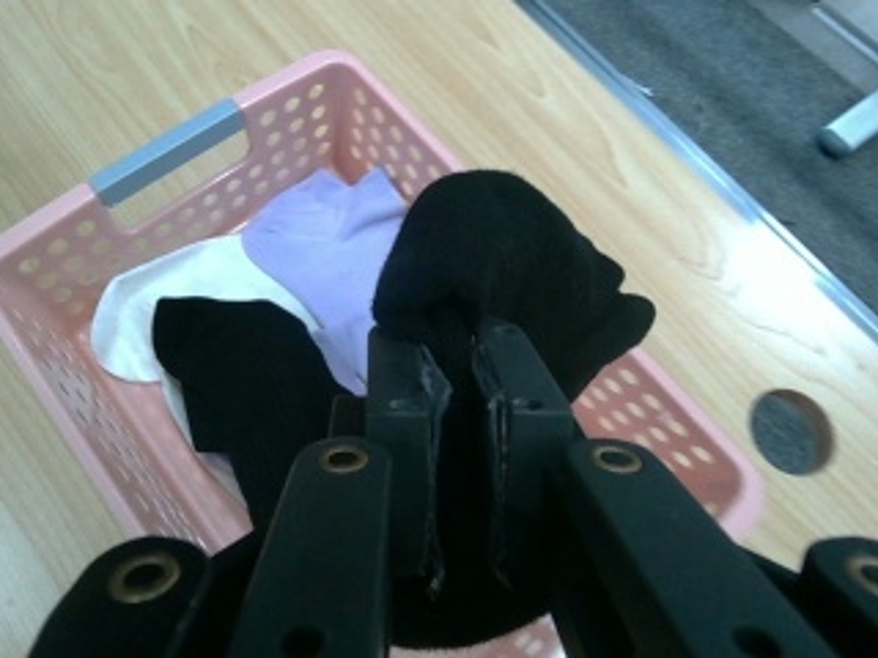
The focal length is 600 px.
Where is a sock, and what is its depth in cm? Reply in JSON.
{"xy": [242, 357], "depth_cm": 28.7}
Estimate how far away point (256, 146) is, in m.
0.315
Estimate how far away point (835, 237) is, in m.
1.076
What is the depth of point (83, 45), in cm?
38.9
